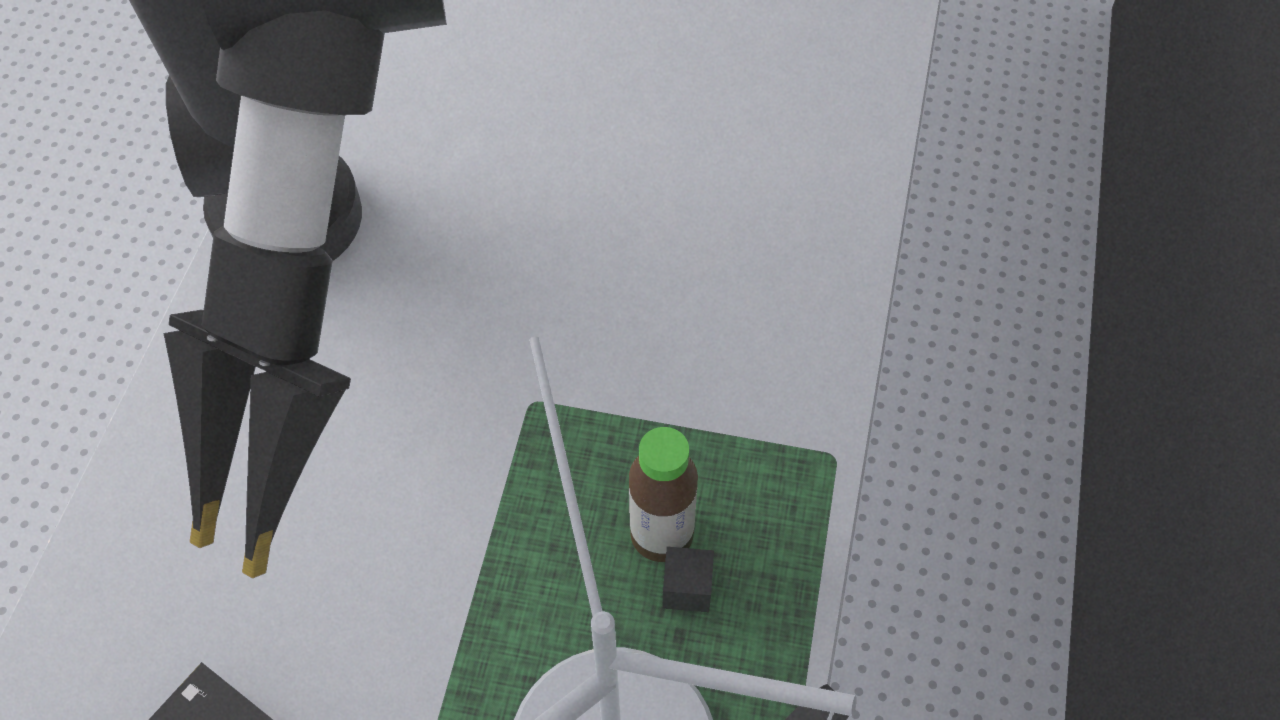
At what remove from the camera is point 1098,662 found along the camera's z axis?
4.360 feet

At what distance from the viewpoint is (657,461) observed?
30.38 inches

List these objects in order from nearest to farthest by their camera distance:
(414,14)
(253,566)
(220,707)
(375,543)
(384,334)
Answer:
(414,14) < (253,566) < (220,707) < (375,543) < (384,334)

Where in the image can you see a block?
(688, 579)

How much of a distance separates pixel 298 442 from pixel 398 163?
48.2cm

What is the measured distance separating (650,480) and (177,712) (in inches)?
12.50

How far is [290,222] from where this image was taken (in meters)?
0.58

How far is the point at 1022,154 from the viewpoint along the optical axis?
1.83m

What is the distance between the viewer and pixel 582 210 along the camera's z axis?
1.02m

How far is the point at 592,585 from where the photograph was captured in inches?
25.22

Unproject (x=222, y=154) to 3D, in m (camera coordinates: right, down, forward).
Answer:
(-0.285, -0.140, 0.887)

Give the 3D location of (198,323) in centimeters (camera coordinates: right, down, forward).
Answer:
(-21.2, -1.8, 62.4)

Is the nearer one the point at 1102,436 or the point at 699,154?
the point at 699,154

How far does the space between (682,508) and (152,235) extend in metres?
1.21

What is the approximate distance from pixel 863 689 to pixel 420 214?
0.76 metres

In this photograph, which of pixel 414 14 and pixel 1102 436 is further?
pixel 1102 436

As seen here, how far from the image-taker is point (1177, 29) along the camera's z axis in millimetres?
1533

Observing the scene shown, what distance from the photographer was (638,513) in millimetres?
819
